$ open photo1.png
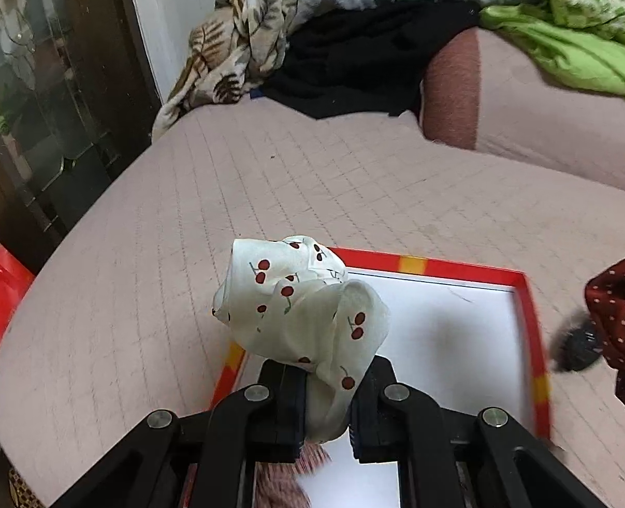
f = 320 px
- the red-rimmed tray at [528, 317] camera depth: 9.8 inches
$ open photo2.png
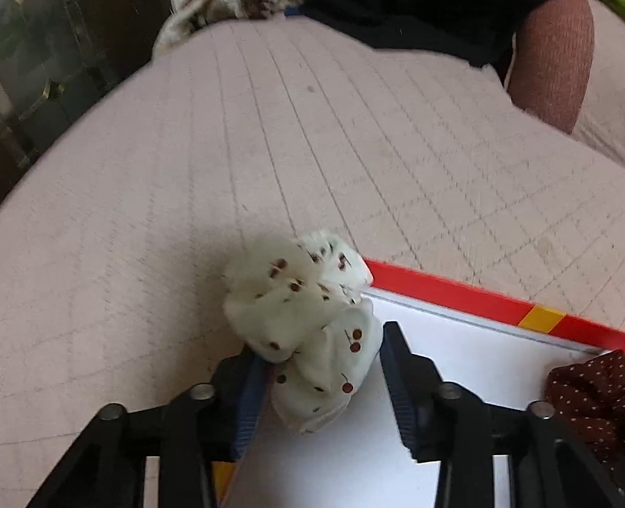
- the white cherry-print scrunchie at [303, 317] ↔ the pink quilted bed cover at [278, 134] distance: 8.5 inches
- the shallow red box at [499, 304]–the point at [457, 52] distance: 15.0 inches
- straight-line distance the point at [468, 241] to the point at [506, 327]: 2.7 inches
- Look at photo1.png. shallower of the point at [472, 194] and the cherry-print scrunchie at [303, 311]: The cherry-print scrunchie at [303, 311]
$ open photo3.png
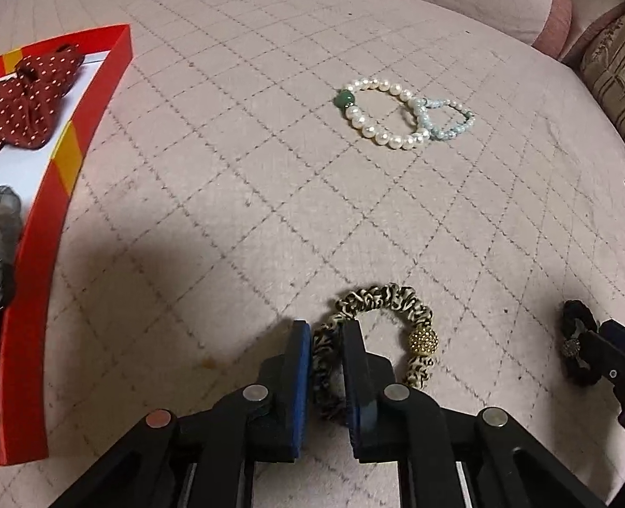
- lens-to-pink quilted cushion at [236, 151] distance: 6.3 inches
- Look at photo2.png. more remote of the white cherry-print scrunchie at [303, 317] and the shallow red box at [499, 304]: The shallow red box
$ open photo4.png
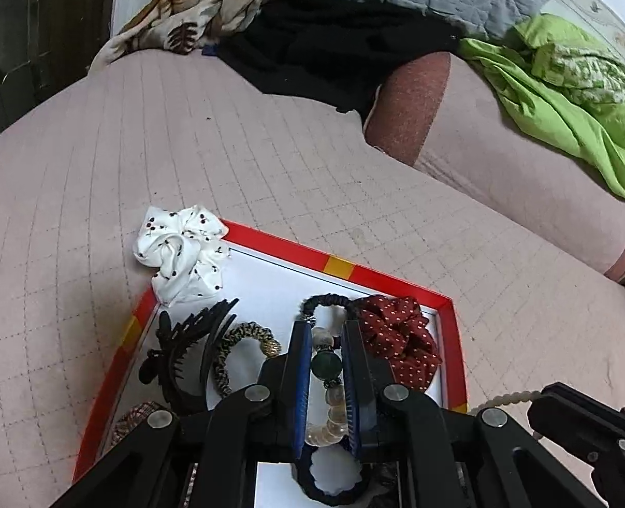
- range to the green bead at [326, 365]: 4.3 inches
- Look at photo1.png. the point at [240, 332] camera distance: 3.7 inches
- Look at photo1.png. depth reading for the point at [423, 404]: 2.8 inches
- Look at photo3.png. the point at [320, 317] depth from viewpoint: 5.2 inches
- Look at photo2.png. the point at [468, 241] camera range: 7.8 inches
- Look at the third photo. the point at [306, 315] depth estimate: 5.1 inches
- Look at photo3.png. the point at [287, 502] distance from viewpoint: 3.7 inches
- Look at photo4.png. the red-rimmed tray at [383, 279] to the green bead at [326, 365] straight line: 7.6 inches
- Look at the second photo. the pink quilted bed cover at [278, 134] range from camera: 10.4 inches
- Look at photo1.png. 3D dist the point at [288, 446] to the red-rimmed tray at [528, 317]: 11.0 inches
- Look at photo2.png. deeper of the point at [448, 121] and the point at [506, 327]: The point at [448, 121]
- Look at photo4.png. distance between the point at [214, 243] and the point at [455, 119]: 18.3 inches
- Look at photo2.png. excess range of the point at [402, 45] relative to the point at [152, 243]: 5.5 inches
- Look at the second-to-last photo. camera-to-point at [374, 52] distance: 9.1 inches
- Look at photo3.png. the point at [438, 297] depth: 5.7 inches
